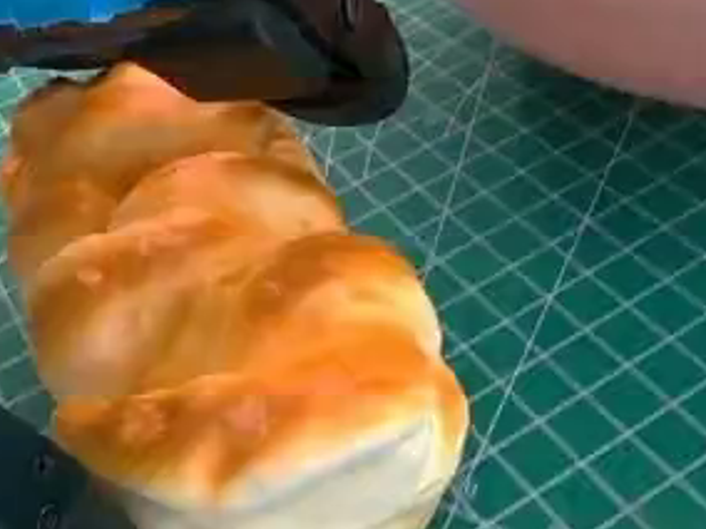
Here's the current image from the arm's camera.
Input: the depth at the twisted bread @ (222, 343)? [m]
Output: 0.135 m.
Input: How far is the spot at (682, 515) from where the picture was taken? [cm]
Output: 16.0 cm.
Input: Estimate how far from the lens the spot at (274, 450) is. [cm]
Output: 12.4 cm.
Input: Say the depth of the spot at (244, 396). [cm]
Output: 12.8 cm.
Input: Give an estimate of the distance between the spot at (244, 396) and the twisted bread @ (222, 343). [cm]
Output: 1.0 cm.
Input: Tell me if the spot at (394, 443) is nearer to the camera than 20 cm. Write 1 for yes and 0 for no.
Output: 1
